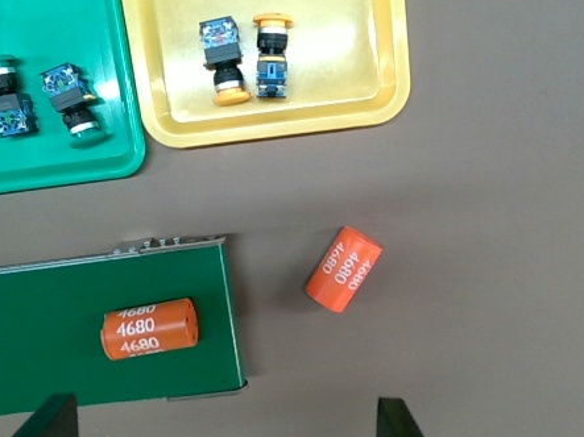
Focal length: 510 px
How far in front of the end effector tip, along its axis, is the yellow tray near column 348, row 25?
37.1 cm ahead.
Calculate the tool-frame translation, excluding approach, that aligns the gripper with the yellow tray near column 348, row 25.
Go 9.7 cm to the right and 21.7 cm up.
